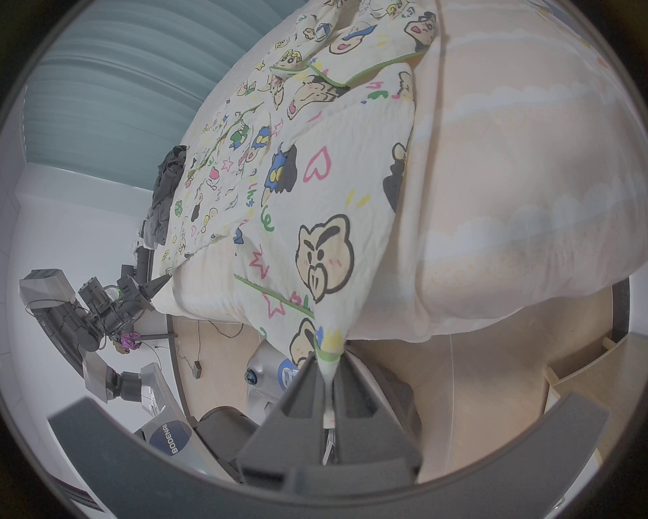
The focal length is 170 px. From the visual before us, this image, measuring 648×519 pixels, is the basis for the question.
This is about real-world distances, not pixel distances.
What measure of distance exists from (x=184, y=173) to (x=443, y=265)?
82.1 centimetres

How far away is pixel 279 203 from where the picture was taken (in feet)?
0.364

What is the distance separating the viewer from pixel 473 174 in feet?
0.218

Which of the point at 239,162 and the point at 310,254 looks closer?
the point at 310,254

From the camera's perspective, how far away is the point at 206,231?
226 millimetres

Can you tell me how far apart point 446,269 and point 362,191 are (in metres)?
0.056

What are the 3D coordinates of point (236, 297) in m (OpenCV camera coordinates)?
(-0.096, 0.041, 0.180)

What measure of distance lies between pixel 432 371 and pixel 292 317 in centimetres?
50.1

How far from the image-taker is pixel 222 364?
1.020 m

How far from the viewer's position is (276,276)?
11.2 cm

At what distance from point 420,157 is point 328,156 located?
48 mm

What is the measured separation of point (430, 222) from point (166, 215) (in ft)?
2.772

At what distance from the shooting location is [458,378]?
1.108 feet

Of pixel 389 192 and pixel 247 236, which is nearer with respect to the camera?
pixel 389 192

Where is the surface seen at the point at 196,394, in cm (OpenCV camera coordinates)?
(-138.5, 146.3, 133.8)

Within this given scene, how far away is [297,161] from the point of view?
3.84 inches

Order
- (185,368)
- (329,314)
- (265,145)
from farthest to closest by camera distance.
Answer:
(185,368)
(265,145)
(329,314)

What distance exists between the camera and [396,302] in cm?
9.0

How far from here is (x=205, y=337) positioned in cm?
119.8

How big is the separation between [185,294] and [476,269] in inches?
17.51

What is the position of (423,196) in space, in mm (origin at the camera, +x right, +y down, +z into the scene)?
(52, -33, 80)

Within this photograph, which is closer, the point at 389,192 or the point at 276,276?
the point at 389,192

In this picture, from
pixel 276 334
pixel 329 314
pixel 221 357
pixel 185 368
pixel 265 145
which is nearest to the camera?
pixel 329 314
